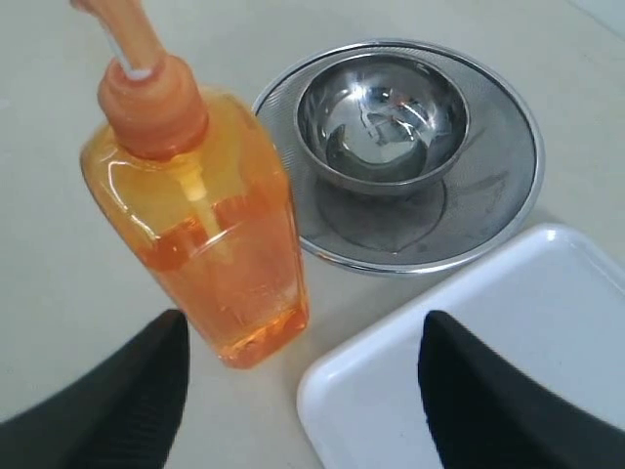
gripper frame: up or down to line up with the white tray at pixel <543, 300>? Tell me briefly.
Shift down.

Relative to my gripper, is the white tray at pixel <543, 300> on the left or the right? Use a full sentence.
To line up with the white tray at pixel <543, 300>, the gripper must shift right.

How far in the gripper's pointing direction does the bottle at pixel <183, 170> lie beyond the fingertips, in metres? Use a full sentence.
To be level with the bottle at pixel <183, 170>, the gripper must still advance 0.087 m.

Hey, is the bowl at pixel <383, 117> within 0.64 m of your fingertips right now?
Yes.

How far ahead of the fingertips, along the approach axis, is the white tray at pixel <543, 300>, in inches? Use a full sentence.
Along the gripper's pointing direction, the white tray at pixel <543, 300> lies ahead of the fingertips by 8.4 in.

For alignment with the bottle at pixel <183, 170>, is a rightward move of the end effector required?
No.

